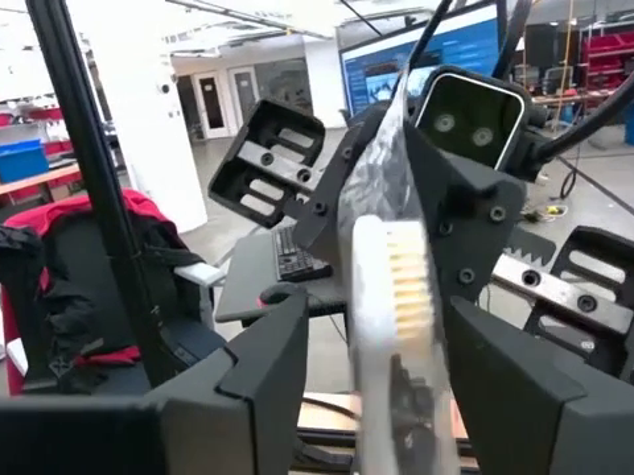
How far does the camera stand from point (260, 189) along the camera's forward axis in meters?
0.21

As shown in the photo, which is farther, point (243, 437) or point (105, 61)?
point (105, 61)

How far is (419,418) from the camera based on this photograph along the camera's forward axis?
87 millimetres

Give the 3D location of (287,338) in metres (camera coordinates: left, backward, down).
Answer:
(0.005, -0.080, 0.019)

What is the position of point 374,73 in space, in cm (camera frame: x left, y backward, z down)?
(-16.2, -119.5, -46.2)

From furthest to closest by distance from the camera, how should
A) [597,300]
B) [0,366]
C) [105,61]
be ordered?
[105,61] → [0,366] → [597,300]

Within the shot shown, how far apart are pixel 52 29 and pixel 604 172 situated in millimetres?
5600

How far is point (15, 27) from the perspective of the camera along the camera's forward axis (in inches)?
193.47

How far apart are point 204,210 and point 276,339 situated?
15.717 feet

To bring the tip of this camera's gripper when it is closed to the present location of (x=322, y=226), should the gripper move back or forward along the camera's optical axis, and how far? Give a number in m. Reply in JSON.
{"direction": "forward", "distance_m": 0.055}

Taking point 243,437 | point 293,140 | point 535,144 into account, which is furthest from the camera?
point 293,140

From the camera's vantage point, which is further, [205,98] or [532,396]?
[205,98]

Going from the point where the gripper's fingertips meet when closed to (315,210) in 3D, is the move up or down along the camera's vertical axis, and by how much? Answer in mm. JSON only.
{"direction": "up", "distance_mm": 30}

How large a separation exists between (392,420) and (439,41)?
38.53 inches

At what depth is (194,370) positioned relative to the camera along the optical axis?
68mm

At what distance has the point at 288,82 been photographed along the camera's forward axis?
5546 millimetres

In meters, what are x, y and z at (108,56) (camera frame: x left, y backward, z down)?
(1.897, -3.966, -1.659)

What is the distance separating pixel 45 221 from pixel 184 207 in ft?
10.16

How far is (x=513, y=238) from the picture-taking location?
0.542 feet

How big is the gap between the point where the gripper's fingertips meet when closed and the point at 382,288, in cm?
2.0

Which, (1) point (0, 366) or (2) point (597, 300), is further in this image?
(1) point (0, 366)

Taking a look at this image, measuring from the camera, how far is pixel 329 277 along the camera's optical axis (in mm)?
1173

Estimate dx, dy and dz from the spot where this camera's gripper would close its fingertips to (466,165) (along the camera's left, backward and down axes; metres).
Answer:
(-0.039, -0.044, -0.045)

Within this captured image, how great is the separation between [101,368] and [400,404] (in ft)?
5.58

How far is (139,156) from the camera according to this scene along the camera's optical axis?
424.1cm

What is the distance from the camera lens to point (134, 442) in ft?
0.12
